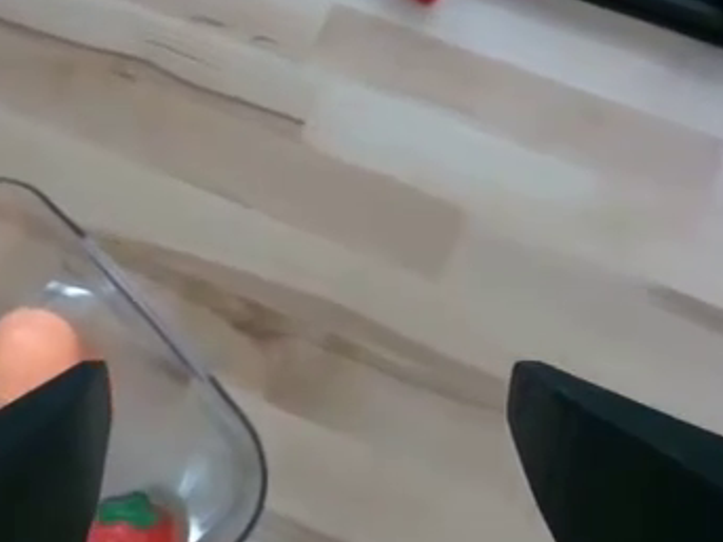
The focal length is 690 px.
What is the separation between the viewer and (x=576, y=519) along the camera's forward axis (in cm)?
9.4

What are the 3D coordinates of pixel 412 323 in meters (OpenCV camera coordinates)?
(0.024, 0.026, 0.350)

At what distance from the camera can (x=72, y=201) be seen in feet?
1.153

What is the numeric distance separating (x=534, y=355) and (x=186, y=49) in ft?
0.816

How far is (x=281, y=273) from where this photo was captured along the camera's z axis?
351 mm

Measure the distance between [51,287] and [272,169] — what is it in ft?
0.434

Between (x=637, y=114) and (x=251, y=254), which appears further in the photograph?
(x=637, y=114)

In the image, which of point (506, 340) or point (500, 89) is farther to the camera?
point (500, 89)

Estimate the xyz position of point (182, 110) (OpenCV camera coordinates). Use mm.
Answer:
(-99, -89, 369)

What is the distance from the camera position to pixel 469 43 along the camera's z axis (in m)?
0.391

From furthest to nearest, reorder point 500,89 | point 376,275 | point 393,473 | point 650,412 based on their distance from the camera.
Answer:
point 500,89 > point 376,275 > point 393,473 > point 650,412

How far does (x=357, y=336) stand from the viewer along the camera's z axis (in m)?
0.346

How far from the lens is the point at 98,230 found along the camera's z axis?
34.9 cm

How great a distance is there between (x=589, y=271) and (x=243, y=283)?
175mm

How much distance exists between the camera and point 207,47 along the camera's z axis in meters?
0.379

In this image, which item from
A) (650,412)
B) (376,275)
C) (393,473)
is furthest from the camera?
(376,275)

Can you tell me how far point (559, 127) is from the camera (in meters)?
0.383

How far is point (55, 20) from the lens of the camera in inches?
14.84

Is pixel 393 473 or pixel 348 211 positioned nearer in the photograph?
pixel 393 473

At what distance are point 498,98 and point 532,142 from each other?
0.031 meters

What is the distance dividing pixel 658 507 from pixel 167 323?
0.292 metres

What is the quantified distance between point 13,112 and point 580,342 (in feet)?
1.068

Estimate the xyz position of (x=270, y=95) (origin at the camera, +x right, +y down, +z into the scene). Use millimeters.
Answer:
(-51, -96, 375)
